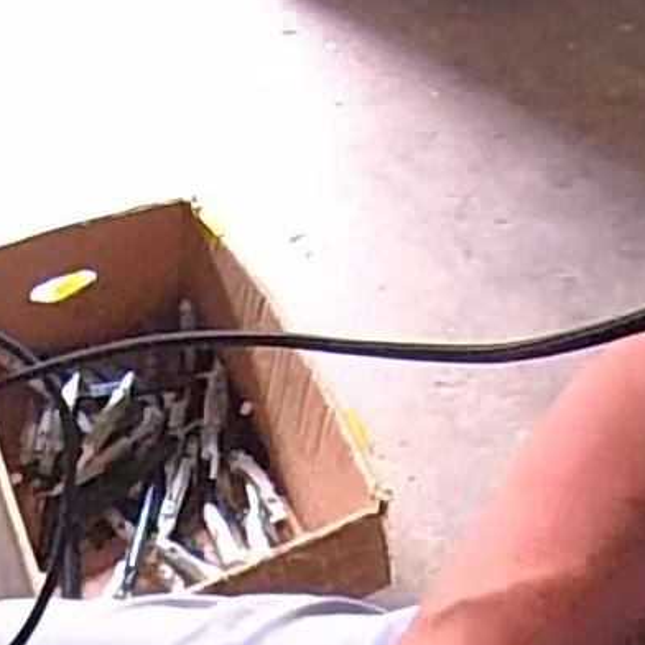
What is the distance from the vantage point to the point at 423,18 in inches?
64.65

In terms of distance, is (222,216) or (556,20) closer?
(222,216)

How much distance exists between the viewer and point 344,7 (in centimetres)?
164.1

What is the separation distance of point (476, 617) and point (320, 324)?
923 millimetres

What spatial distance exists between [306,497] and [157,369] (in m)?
0.215

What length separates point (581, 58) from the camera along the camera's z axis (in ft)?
5.265

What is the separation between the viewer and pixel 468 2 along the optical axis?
1.670 m

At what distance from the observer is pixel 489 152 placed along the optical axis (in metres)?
1.455

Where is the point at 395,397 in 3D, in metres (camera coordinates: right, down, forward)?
(0.078, 0.079, 1.174)

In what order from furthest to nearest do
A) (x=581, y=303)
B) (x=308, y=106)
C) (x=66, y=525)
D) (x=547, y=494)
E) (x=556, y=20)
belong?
(x=556, y=20) → (x=308, y=106) → (x=581, y=303) → (x=66, y=525) → (x=547, y=494)

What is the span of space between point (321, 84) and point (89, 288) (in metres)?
0.577

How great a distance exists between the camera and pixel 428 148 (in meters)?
1.453

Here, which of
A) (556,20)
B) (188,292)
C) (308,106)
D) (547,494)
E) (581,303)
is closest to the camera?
(547,494)

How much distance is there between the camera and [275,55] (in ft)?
5.088

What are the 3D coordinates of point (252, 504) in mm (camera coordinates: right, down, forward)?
(-73, 179, 1048)

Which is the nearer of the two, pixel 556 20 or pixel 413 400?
pixel 413 400

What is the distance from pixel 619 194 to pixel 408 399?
46.8cm

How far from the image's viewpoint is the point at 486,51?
1598mm

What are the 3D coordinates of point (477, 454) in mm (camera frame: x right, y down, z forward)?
(161, 136, 1154)

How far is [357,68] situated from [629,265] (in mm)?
488

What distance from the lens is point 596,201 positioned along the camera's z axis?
1.414m

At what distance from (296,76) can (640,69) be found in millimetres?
528

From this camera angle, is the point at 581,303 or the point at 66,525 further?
the point at 581,303
